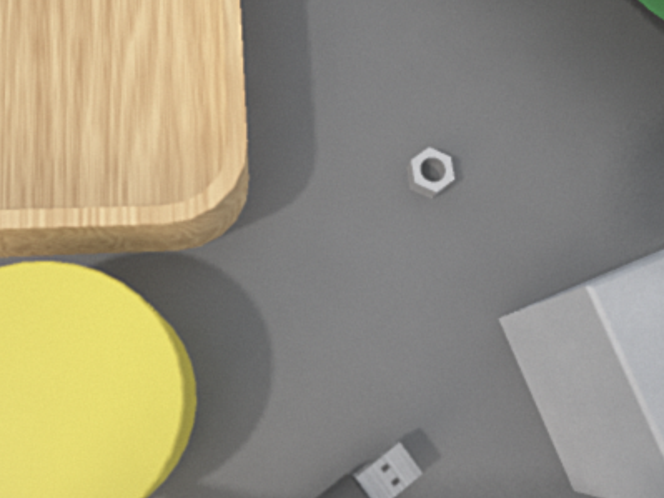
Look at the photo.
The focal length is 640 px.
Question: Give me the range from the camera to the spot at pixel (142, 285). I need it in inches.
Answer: About 6 in

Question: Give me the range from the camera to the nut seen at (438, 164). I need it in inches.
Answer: About 6 in

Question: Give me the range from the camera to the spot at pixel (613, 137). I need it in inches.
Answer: About 6 in

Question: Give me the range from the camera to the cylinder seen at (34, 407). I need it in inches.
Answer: About 4 in

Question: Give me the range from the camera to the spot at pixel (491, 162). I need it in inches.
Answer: About 6 in

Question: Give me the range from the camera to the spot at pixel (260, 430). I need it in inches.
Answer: About 5 in

